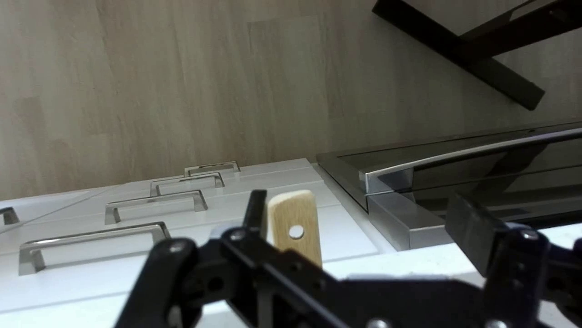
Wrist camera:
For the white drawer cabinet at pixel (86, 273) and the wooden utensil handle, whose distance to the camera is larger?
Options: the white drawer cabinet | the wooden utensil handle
the white drawer cabinet

